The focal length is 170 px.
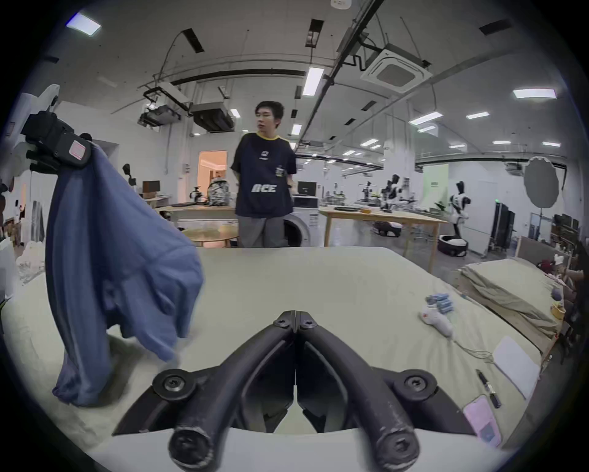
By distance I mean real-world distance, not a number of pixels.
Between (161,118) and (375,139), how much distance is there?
8136 millimetres

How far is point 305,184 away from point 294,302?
7209mm

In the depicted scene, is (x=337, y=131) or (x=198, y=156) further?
(x=337, y=131)

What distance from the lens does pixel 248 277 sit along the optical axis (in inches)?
24.49

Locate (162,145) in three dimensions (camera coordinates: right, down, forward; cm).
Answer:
(-457.0, -314.7, 435.8)

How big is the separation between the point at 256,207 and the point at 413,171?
6.723 meters

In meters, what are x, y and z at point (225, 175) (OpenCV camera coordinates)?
(-2.454, -2.181, 5.679)

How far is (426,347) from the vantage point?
282mm

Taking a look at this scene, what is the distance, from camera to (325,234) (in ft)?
5.304

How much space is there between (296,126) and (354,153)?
9.801ft

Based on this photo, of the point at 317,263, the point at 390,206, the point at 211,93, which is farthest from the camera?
the point at 211,93

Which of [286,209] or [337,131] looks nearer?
[286,209]

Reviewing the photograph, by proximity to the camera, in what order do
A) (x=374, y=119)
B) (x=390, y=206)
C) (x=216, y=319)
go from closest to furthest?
(x=216, y=319) → (x=390, y=206) → (x=374, y=119)

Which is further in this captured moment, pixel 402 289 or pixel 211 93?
pixel 211 93

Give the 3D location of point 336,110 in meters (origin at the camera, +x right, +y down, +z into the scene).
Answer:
(1.827, -5.526, 6.238)

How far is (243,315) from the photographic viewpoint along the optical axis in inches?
16.42

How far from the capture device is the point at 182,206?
1.502 metres

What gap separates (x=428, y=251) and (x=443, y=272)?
42.79 inches

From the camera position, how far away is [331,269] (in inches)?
28.65

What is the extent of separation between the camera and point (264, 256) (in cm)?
83.9

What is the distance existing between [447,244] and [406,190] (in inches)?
140.42

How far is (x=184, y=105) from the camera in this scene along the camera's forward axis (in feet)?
12.137

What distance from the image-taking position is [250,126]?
18.810 feet
